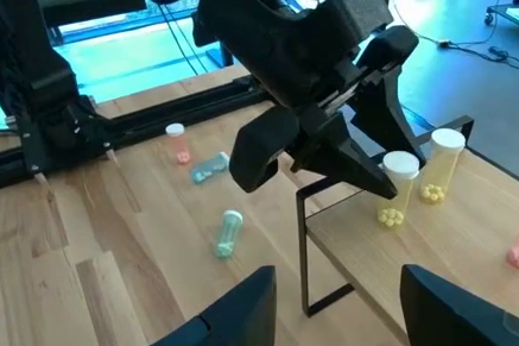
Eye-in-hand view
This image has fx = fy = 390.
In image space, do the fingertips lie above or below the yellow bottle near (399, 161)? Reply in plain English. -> In the 2D image, the fingertips are below the yellow bottle near (399, 161).
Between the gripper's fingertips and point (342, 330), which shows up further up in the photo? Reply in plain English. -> In the photo, the gripper's fingertips appear further up.
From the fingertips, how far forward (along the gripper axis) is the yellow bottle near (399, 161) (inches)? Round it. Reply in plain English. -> Projected onto the approach axis, the distance from the fingertips to the yellow bottle near (399, 161) comes to 7 inches.
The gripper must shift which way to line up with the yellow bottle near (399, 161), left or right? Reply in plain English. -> The yellow bottle near (399, 161) lies to the gripper's right.
